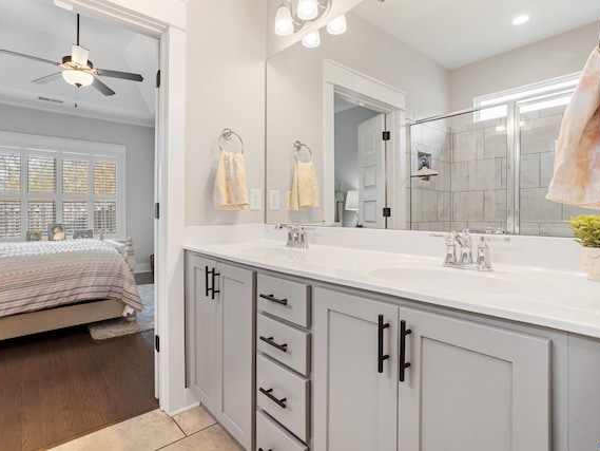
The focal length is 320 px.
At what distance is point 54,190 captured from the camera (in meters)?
4.98

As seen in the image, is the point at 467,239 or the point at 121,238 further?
the point at 121,238

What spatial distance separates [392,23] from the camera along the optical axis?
1.52 m

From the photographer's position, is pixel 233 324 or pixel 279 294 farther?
pixel 233 324

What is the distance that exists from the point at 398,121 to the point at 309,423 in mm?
1268

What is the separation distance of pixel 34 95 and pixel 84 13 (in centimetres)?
399

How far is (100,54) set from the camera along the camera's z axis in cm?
423

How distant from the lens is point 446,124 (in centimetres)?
133

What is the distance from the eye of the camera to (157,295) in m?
1.77

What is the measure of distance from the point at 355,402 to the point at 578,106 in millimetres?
906

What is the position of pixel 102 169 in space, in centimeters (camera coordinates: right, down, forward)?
(-331, -94, 536)

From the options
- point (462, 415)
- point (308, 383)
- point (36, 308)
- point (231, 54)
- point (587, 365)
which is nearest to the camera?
point (587, 365)

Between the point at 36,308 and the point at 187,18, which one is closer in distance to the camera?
the point at 187,18

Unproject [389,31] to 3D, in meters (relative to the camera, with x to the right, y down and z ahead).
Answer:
(0.42, -0.91, 1.53)

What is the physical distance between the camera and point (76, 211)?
5159 millimetres

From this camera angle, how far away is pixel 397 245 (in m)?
1.50

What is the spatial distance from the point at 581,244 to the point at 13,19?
5.40m

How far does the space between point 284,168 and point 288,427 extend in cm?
146

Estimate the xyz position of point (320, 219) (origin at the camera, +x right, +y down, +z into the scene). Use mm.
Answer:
(116, -37, 1921)

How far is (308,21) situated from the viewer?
1853mm

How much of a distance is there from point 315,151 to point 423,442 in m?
1.55

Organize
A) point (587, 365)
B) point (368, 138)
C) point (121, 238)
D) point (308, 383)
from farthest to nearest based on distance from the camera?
point (121, 238) > point (368, 138) > point (308, 383) > point (587, 365)

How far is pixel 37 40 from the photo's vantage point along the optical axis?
384 cm
